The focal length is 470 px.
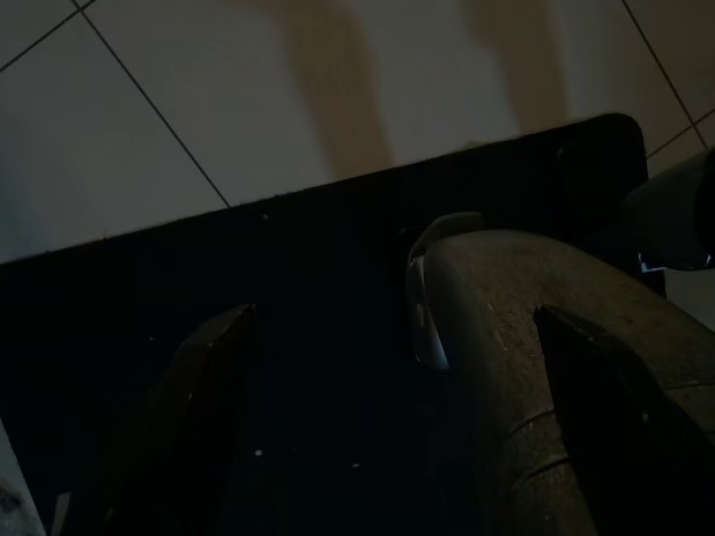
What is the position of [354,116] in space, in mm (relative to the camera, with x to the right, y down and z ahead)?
(-4, -188, 577)

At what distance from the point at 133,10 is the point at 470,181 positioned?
1.525 feet

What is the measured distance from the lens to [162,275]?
25.08 inches

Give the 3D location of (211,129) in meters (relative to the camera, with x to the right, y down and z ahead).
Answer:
(-0.176, -0.168, 0.567)

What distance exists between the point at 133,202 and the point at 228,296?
0.174 metres

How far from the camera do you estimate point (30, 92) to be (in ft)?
1.837

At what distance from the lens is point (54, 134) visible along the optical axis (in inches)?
23.36

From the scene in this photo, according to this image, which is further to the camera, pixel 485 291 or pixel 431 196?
pixel 431 196

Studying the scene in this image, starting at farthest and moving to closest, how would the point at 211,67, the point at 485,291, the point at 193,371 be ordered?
the point at 211,67, the point at 485,291, the point at 193,371

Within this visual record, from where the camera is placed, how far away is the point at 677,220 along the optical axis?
0.355 metres

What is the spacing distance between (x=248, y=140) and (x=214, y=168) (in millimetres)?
56

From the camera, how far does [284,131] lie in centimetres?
57.2

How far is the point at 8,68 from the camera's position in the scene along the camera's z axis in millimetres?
556

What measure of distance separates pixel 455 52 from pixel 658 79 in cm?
27.2

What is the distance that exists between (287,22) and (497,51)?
26.0 cm

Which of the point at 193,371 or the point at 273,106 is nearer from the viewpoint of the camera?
the point at 193,371

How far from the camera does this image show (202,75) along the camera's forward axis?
56.1 cm

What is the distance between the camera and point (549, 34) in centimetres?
57.3

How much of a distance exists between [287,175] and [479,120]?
0.251 m

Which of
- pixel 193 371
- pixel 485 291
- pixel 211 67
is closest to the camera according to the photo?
pixel 193 371

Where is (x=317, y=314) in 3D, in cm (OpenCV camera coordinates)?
(-5.5, 6.5, 64.8)

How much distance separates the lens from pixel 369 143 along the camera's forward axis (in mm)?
583
